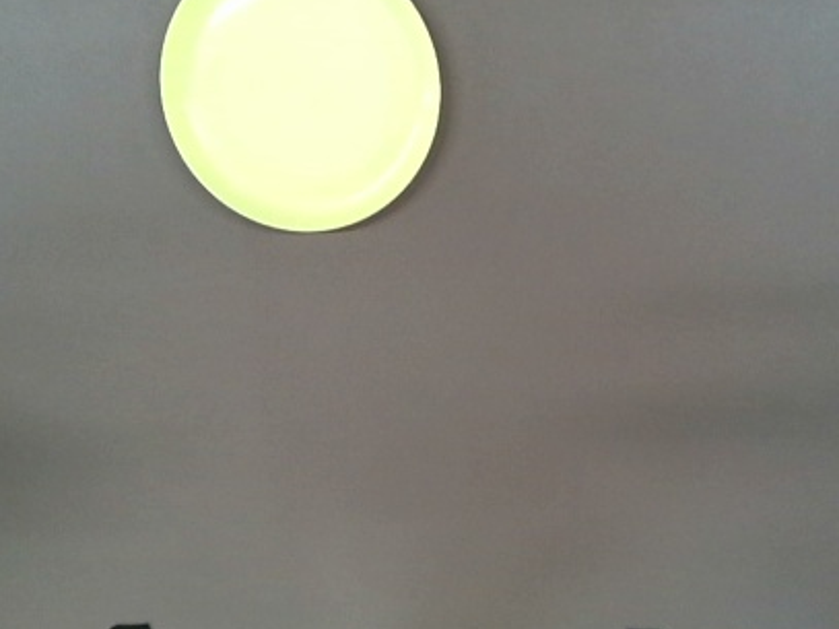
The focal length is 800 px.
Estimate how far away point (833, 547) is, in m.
0.662
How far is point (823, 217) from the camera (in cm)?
57.7
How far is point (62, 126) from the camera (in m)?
0.549
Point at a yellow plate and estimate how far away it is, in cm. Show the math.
Position in the image: (304, 83)
Endpoints: (159, 85), (440, 85)
Size in the image = 440 - 159 = 281 px
Physical size: about 18.6 cm
Depth = focal length * physical size / size in the image = 800 * 18.6 / 281 = 53.0 cm
